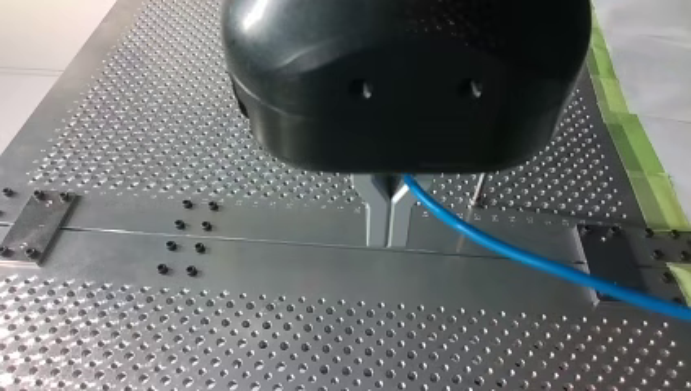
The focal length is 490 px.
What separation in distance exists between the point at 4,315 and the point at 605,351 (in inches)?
22.77

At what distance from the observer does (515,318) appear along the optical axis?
49.1cm

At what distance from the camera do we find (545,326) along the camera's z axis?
48.5 centimetres

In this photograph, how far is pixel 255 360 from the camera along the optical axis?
457 mm

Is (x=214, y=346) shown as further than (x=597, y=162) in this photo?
No

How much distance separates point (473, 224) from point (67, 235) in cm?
44.8

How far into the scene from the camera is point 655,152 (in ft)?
2.14

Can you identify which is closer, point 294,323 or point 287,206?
point 294,323

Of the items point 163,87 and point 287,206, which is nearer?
point 287,206

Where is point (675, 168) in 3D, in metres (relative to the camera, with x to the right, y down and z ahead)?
(0.414, -0.054, 0.634)

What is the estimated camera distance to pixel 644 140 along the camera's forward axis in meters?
0.67

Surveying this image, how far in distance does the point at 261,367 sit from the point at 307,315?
6.4 centimetres

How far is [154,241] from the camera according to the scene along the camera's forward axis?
54.1 cm

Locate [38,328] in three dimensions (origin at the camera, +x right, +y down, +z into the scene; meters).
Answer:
(-0.298, 0.112, 0.473)

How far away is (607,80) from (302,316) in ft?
1.94

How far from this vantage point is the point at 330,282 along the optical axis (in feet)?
1.68

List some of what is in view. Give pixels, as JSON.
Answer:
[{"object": "blue cable", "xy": [512, 253]}]

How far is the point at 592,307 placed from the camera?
19.71 inches
